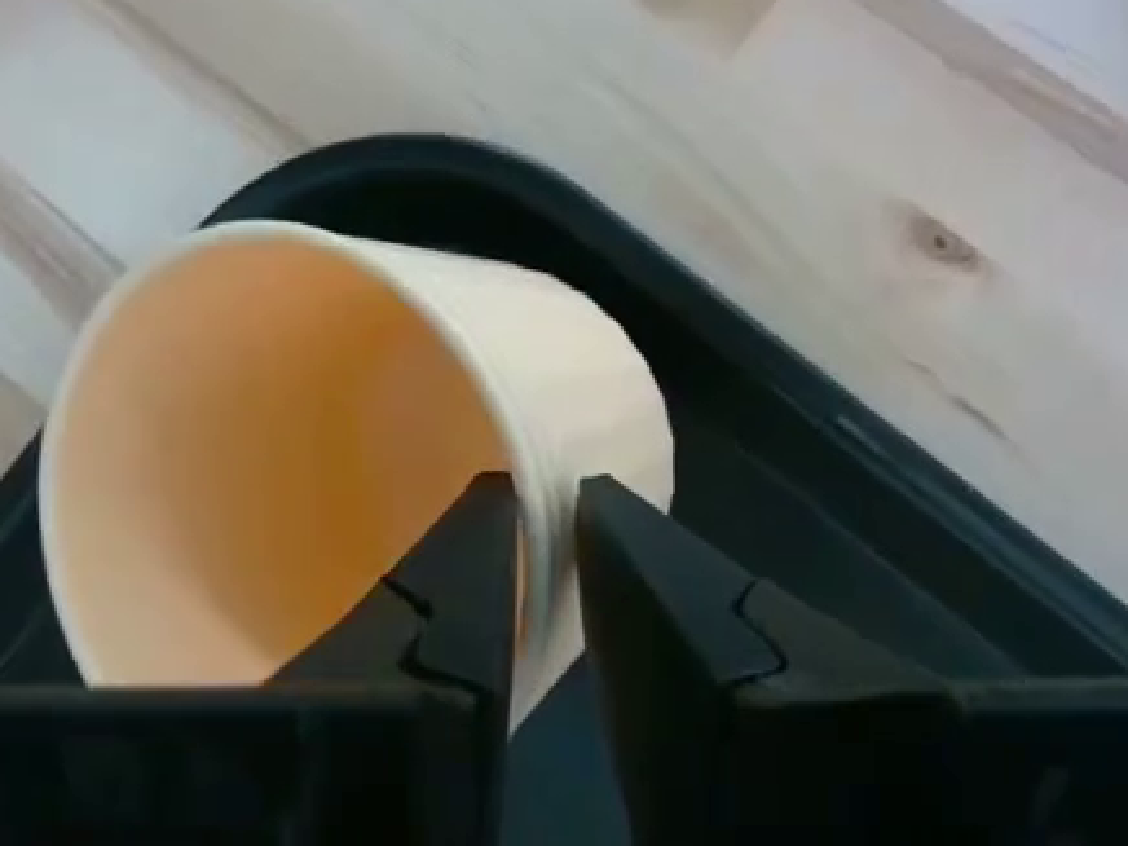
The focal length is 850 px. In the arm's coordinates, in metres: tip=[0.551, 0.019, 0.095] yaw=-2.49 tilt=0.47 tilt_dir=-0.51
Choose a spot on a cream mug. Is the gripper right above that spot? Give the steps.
Cream mug: pixel (306, 407)
Where the gripper would land: (563, 519)
Offset right in the image: about -0.052 m
Offset up in the image: about 0.016 m
Image right, in the arm's axes = (cos(yaw), sin(yaw)) = (cos(-2.49), sin(-2.49)) = (-0.795, -0.606)
Image up, in the arm's axes = (-sin(yaw), cos(yaw)) = (0.606, -0.795)
Move = offset right * image right + offset up * image up = -0.052 * (-0.795, -0.606) + 0.016 * (0.606, -0.795) = (0.051, 0.019) m
Goal = tip + move = (0.551, 0.019) + (0.051, 0.019) = (0.602, 0.038) m
Distance to move = sqrt(0.051^2 + 0.019^2) = 0.054 m
Lined up (within 0.02 m)? 0.054 >= 0.02, so no
